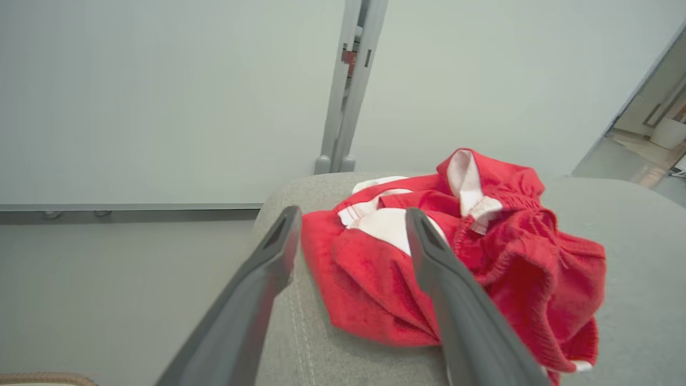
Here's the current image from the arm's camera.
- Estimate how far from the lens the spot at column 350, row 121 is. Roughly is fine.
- Roughly 65 centimeters from the viewpoint.
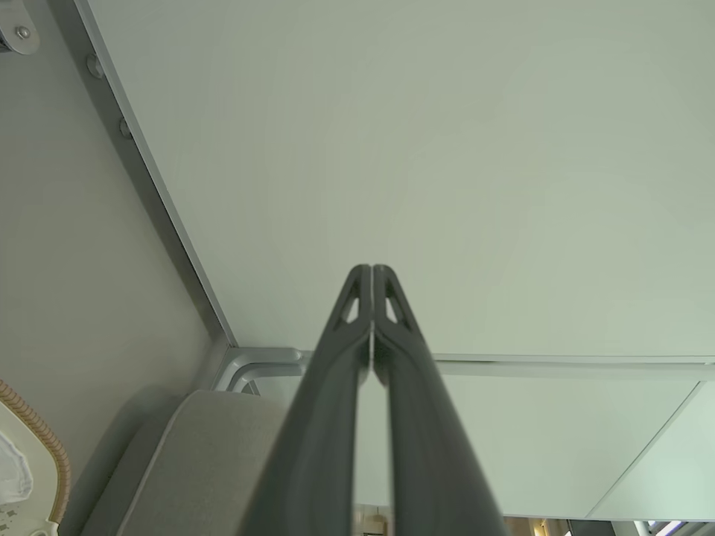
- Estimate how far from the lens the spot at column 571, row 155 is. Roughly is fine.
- Roughly 50 centimeters from the viewpoint.
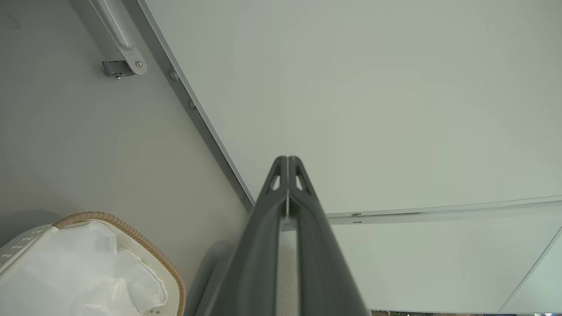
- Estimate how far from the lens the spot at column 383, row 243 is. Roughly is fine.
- Roughly 89 centimeters from the viewpoint.
